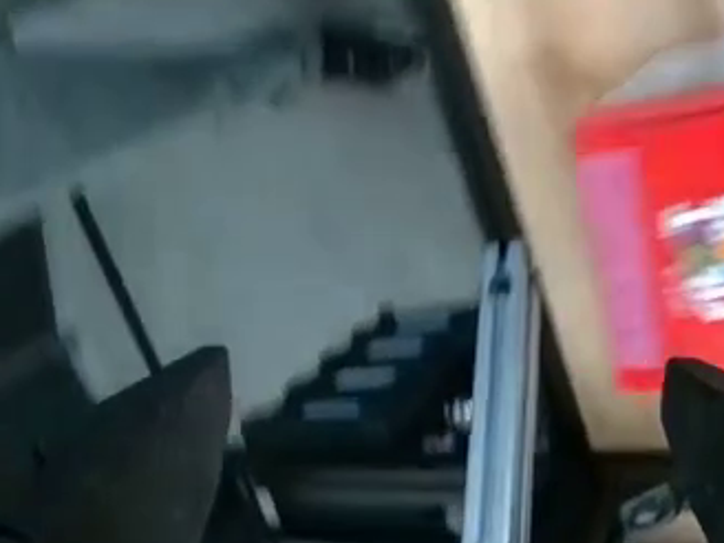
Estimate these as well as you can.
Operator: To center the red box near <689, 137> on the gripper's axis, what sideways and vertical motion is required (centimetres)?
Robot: Go 5.7 cm to the right and 2.8 cm up.
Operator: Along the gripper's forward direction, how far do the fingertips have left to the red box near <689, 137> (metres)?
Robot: 0.059 m forward.
